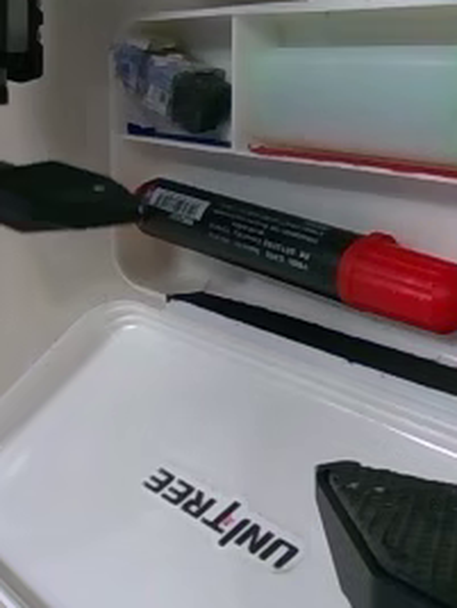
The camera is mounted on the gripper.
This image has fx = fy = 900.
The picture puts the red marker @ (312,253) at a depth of 0.23 m.
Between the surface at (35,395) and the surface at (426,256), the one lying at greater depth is the surface at (35,395).
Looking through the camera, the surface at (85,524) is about 0.24 m away.
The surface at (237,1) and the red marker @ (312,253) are 0.08 m apart.
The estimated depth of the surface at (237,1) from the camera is 0.26 m.
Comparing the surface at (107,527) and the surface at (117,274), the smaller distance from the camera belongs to the surface at (107,527).
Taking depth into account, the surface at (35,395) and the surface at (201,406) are 0.06 m apart.
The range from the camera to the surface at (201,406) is 0.26 m.
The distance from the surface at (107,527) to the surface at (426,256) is 0.11 m.
